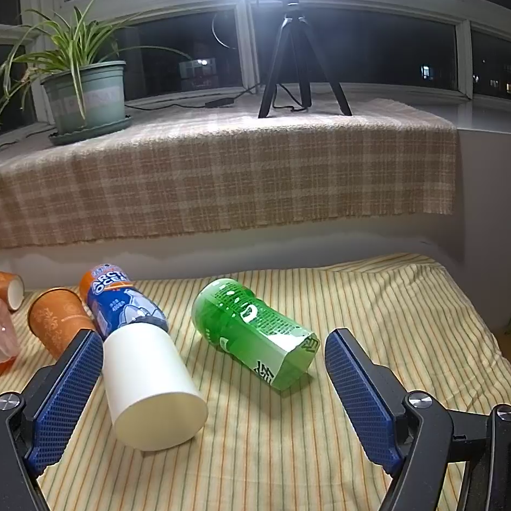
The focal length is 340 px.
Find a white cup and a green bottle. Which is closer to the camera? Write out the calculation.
White cup: at (158, 409), depth: about 21.1 cm
Green bottle: at (227, 314), depth: about 29.7 cm
Depths: 21.1 < 29.7
Answer: white cup
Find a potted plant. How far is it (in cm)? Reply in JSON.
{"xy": [98, 95], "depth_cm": 46.0}
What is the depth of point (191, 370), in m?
0.310
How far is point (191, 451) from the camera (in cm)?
23.0
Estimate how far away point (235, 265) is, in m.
0.460
